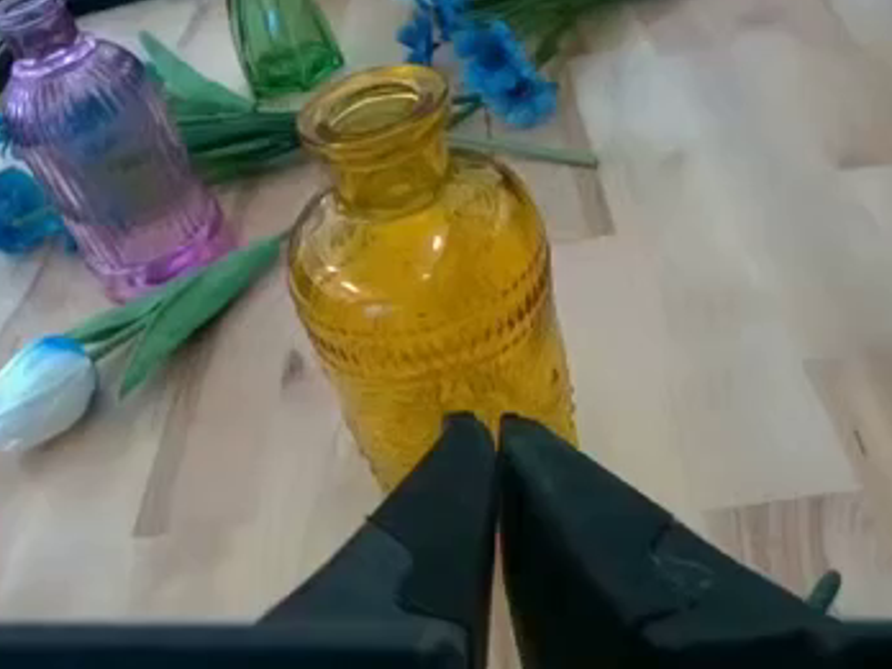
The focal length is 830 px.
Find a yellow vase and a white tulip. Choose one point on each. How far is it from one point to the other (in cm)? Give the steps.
Yellow vase: pixel (421, 244), depth ~ 18.8 cm
White tulip: pixel (34, 401), depth ~ 30.6 cm
Offset across the image ~ 15.1 cm
Depth offset = 30.6 - 18.8 = 11.8 cm
Total distance = sqrt(offset across the image**2 + depth offset**2) = sqrt(15.1**2 + 11.8**2) = 19.2 cm
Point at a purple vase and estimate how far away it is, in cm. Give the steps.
Position in the image: (90, 126)
Edge pixels: (32, 167), (163, 102)
Span in pixels = sqrt((163 - 32)**2 + (167 - 102)**2) = 146 px
Physical span ~ 5.8 cm
Depth = focal length * physical span / span in pixels = 830 * 5.8 / 146 = 33.0 cm
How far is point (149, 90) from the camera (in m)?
0.341
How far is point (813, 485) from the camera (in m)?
0.225
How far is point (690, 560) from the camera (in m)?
0.067
